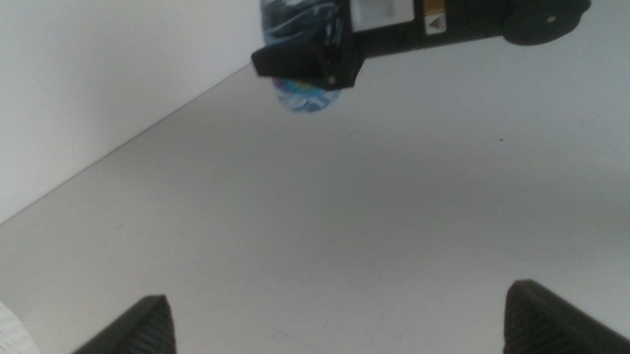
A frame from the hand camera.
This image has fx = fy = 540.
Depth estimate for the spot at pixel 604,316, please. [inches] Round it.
16 inches
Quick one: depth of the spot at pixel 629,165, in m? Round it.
0.49 meters
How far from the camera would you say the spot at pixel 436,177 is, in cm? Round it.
53 centimeters
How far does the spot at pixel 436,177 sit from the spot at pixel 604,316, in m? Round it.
0.19 meters
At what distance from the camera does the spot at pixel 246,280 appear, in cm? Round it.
51 centimeters
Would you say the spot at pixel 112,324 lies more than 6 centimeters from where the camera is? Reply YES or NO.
YES
